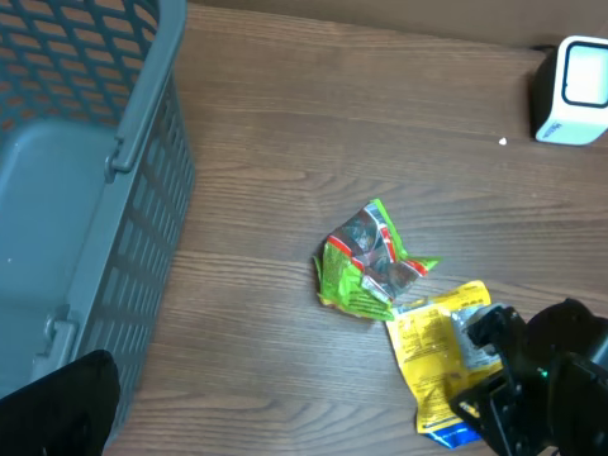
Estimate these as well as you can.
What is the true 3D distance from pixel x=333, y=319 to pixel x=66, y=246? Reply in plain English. Straight-line distance, pixel x=333, y=319 to pixel x=66, y=246: 12.8 inches.
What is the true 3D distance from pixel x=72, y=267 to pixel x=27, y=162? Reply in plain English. Straight-line distance, pixel x=72, y=267 to pixel x=27, y=162: 5.8 inches.
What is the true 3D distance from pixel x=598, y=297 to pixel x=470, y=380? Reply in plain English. Straight-line distance, pixel x=598, y=297 to pixel x=470, y=380: 8.6 inches.
